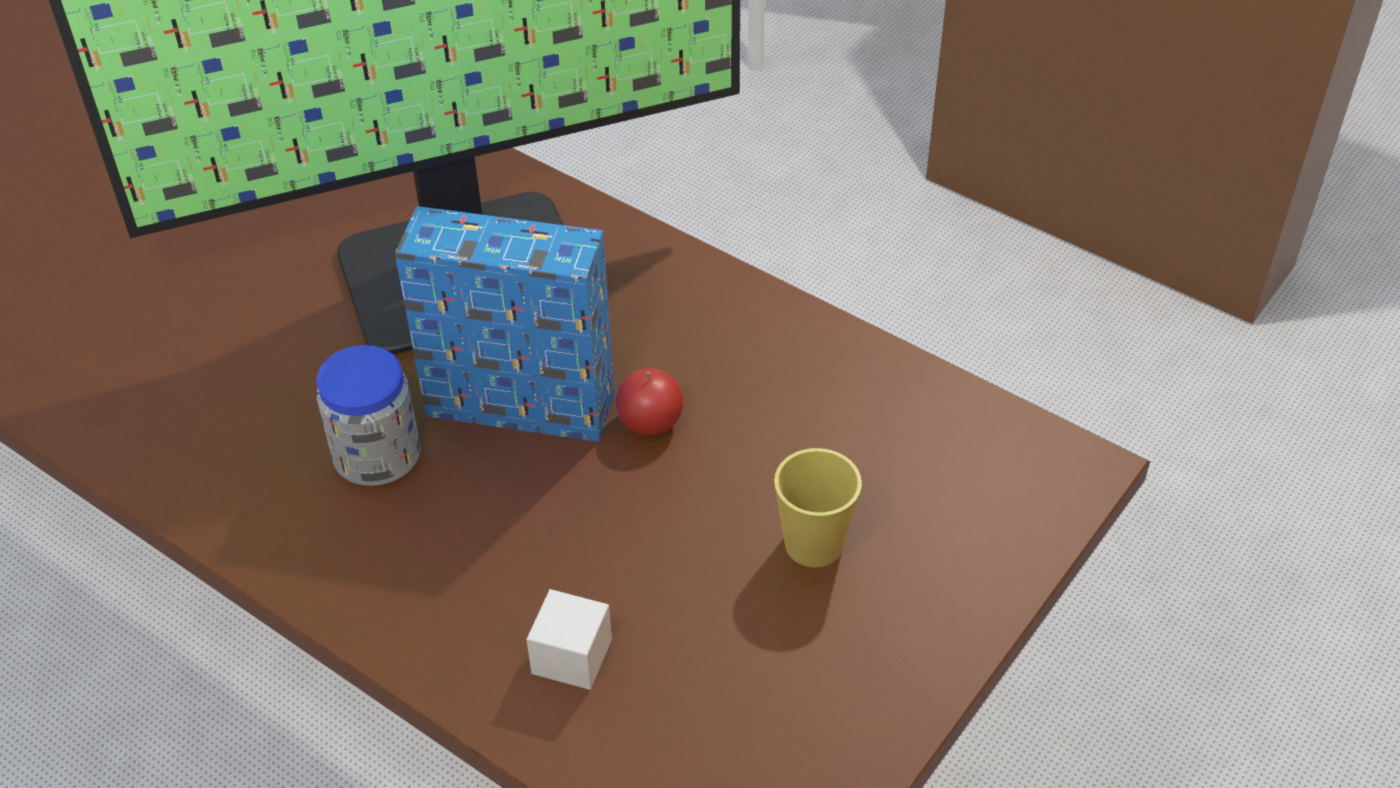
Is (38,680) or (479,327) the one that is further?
(38,680)

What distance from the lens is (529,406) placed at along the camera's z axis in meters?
1.526

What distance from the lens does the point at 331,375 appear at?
1.456m

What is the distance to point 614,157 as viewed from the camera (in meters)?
2.896

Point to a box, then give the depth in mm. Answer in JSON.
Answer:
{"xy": [508, 321], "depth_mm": 1450}

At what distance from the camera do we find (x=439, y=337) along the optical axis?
1.482 meters

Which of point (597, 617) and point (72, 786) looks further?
point (72, 786)

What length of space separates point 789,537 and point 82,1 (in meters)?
0.700

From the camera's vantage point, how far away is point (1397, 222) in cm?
276.8

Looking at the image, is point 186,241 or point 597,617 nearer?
point 597,617

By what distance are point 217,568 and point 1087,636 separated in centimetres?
121.1

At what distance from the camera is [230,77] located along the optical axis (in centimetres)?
144.0

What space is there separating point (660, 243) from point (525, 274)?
333 millimetres

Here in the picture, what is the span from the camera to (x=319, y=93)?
4.861 feet

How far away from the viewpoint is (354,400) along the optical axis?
143.6 centimetres

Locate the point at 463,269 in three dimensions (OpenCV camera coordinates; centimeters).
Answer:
(-19.3, -10.1, 141.5)

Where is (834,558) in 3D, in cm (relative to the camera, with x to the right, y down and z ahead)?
(11.2, 13.7, 144.7)

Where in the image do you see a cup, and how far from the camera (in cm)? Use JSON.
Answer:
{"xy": [816, 492], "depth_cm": 145.5}

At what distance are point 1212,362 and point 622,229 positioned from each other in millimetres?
1186
